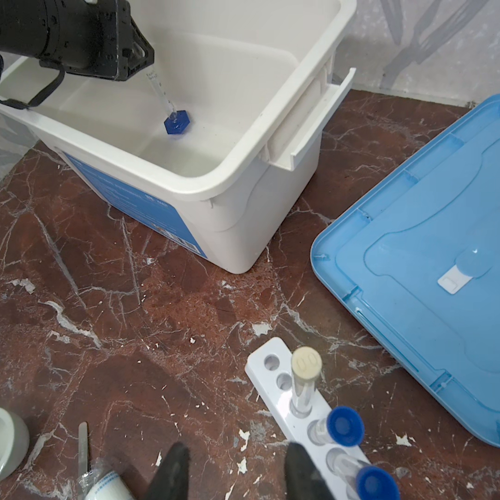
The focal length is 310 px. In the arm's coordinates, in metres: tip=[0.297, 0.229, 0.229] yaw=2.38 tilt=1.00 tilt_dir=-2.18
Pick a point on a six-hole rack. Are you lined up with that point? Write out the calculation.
Six-hole rack: at (264, 356)
Spot straight below the gripper: (286, 463)
Offset right in the picture ≈ -0.009 m
Offset up in the picture ≈ 0.077 m
Picture right, in the arm's axes = (cos(yaw), sin(yaw)) = (cos(2.38), sin(2.38)) = (-0.724, 0.690)
Picture up, in the arm's axes = (-sin(yaw), cos(yaw)) = (-0.690, -0.724)
Move = offset right × picture right + offset up × picture up = -0.009 × (-0.724, 0.690) + 0.077 × (-0.690, -0.724) = (-0.047, -0.062) m
New position = tip + move = (0.297, 0.229) + (-0.047, -0.062) = (0.250, 0.167) m
Distance to move = √((-0.047)² + (-0.062)²) = 0.078 m
Lined up (within 0.02 m)? 0.078 ≥ 0.02, so no
